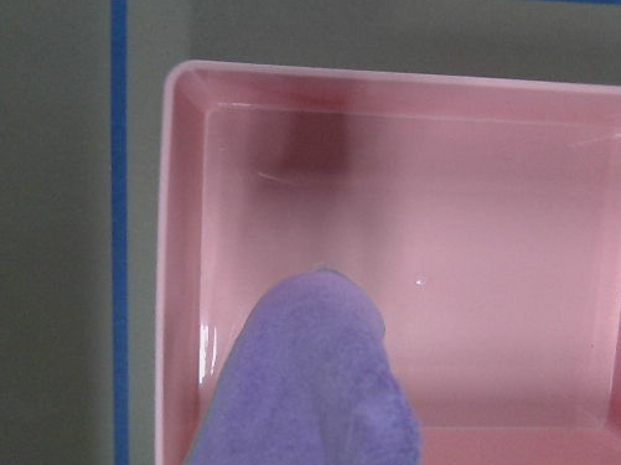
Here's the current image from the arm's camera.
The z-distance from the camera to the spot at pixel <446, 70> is 0.380 m.
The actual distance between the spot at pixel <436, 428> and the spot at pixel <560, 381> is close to 0.095 m.
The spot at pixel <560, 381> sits 0.408 m from the camera.
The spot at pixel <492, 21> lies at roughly 0.379 m from the camera.
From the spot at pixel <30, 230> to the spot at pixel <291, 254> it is 0.169 m.
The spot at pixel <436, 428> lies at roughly 0.406 m from the camera.
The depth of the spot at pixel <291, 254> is 0.383 m.
